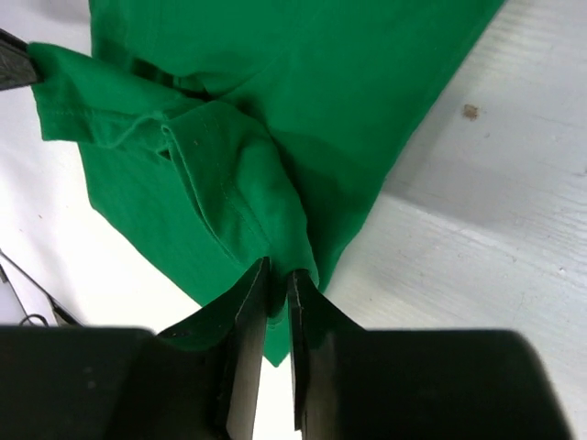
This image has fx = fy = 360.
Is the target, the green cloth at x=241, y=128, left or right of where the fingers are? Should be left.
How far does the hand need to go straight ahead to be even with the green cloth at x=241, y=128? Roughly 2.5 inches.
